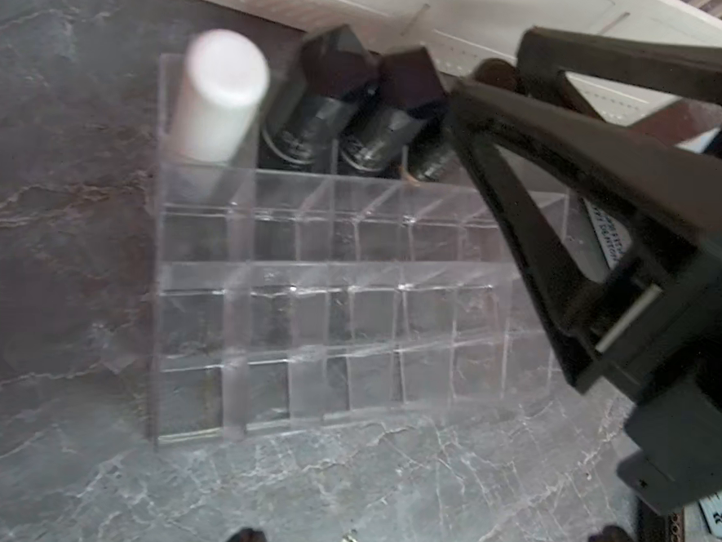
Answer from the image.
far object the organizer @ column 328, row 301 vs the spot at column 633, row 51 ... the organizer @ column 328, row 301
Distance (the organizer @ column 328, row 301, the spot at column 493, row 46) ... 135 mm
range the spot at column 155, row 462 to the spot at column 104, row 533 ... 23 mm
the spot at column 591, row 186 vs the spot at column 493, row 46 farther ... the spot at column 493, row 46
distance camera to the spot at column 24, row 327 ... 193 mm
